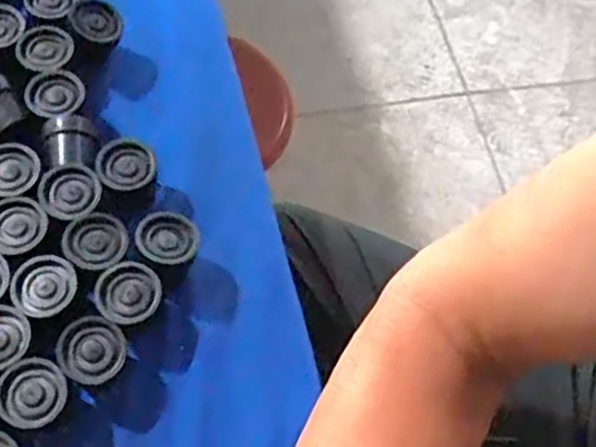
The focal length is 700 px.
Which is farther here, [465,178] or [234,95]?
[465,178]

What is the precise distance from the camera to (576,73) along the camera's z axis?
1.434 metres

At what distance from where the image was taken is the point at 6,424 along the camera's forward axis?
0.335 metres

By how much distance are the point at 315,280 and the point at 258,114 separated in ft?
1.782

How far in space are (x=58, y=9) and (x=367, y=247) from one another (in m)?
0.280

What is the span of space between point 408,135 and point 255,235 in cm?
90.2

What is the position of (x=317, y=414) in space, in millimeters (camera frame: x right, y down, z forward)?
(10, 93, 340)

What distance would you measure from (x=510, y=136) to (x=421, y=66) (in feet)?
0.697

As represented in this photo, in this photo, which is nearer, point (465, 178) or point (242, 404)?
point (242, 404)

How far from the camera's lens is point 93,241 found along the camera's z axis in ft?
1.259

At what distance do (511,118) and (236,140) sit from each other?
1.011 metres

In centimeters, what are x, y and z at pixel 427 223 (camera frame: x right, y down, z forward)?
(22.8, 0.1, 124.9)

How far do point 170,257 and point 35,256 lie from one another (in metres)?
0.074

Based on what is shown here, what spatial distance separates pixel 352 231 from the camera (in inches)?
21.65

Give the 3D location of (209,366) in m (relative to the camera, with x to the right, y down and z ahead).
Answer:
(-0.050, 0.082, 0.392)

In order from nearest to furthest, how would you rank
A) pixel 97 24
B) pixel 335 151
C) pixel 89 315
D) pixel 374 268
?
pixel 89 315, pixel 97 24, pixel 374 268, pixel 335 151

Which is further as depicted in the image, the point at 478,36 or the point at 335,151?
the point at 478,36

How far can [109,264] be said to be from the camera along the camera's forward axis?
14.85 inches

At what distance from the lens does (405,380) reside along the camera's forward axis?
1.086ft

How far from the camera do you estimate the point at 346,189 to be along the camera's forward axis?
48.79 inches

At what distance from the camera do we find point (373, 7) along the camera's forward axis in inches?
53.62

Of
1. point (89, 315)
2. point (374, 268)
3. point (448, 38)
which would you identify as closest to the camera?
point (89, 315)

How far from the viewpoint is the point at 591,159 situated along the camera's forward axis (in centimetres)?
29.1
